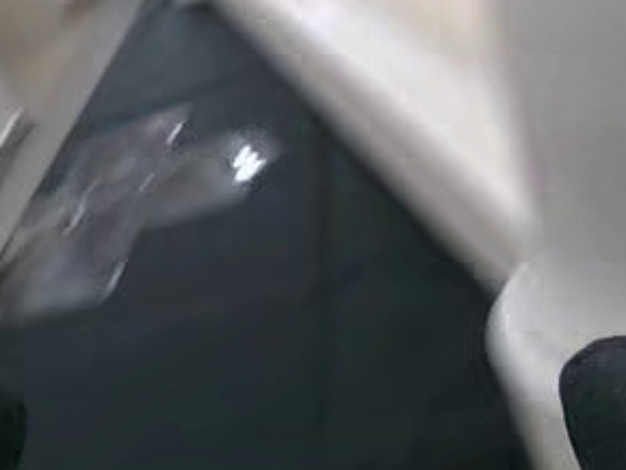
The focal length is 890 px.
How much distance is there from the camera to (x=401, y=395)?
25.3cm

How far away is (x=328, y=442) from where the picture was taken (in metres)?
0.25

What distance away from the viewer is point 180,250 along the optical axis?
384 mm

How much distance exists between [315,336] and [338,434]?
0.05 meters

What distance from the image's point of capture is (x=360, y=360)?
0.897 ft

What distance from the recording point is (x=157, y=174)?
0.47 metres

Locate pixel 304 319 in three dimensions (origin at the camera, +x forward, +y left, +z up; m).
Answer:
(0.303, 0.003, -0.029)

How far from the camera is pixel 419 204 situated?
13.48 inches

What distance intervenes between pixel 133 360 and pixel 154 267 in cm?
6.7

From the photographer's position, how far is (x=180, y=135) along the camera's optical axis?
0.50 m

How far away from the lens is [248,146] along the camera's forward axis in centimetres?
45.6

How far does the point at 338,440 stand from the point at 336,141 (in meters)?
0.21

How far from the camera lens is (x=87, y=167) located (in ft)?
1.69

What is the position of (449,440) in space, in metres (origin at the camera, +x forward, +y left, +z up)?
(0.229, -0.035, -0.053)

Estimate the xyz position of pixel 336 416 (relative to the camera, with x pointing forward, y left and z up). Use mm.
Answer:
(254, -7, -53)
